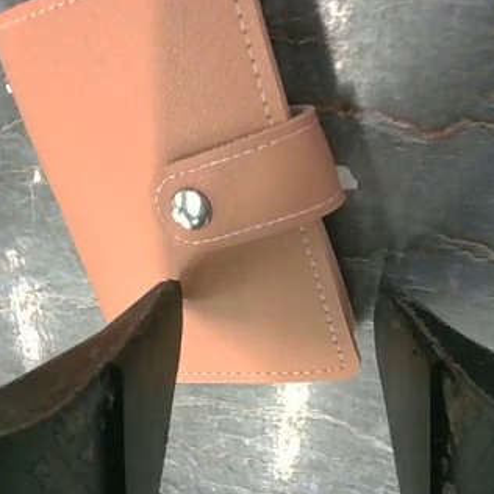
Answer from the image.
the leather strap located at 272,182 measured width	0.02 metres.
the leather strap located at 272,182 size along longest axis	0.04 metres.
distance from camera to the card holder located at 185,171	0.13 metres.
